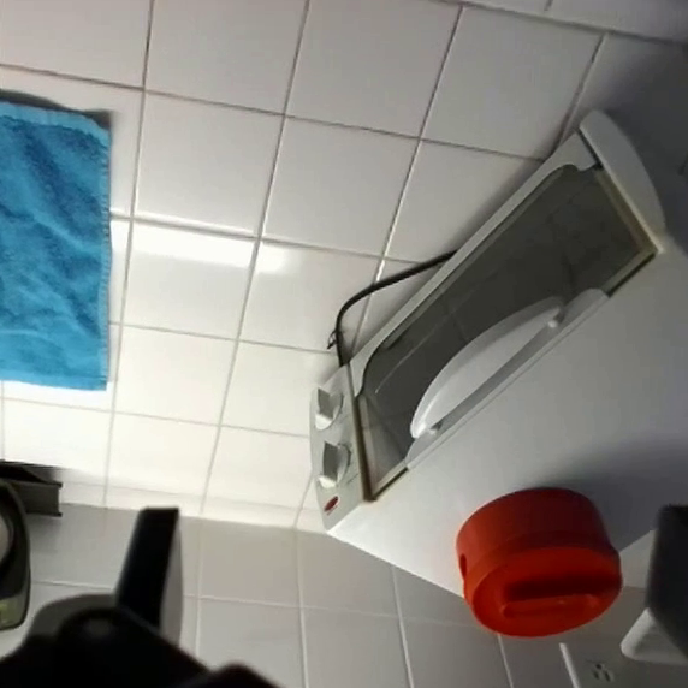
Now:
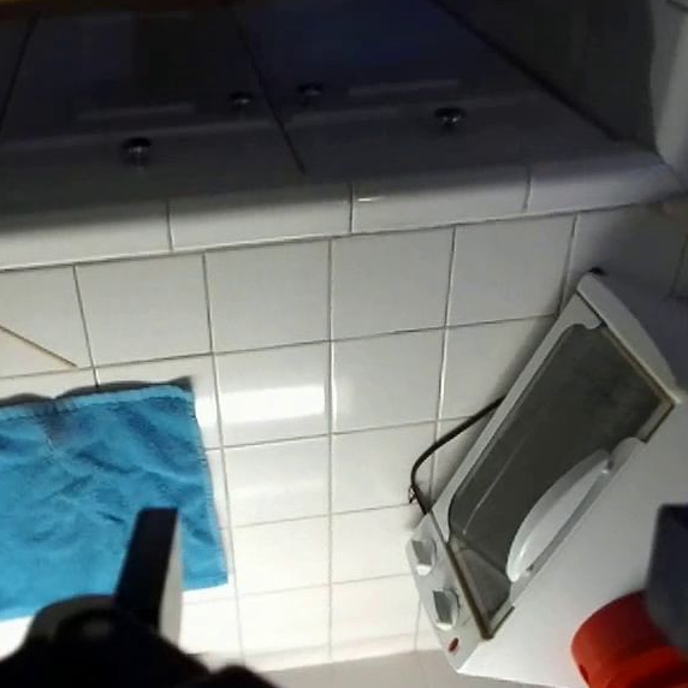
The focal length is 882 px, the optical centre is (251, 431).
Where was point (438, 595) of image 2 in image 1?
[329, 449]
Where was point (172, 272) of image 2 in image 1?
out of view
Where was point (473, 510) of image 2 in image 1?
[392, 368]
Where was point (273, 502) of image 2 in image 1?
[176, 306]
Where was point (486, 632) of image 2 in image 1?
[370, 493]
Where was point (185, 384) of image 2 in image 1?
[104, 120]
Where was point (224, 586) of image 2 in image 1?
[100, 393]
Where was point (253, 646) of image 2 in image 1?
[119, 476]
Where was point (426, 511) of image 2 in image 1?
[343, 363]
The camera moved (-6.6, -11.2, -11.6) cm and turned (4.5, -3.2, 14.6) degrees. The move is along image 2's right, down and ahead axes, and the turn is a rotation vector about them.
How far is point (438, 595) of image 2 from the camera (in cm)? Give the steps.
Same point in image 1: (329, 449)
Lens distortion: small
Without the rotation = (329, 449) rotated by (-4.5, 3.2, -14.6) degrees = (390, 491)
Parallax in y = 491 - 595 = -104 px
Pixels from centre = 491 - 431 = 60 px
Depth = (focal length * move down - pixels from centre * move ahead) / parallax = (882 * (-11.2) - 60 * (-11.6)) / (-104) = (-9878.4 - (-696)) / (-104) = -9182.4 / (-104) = 88.3 cm
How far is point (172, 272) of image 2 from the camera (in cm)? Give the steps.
Same point in image 1: out of view, so can't triangulate
Estimated depth ≈ 76.3 cm
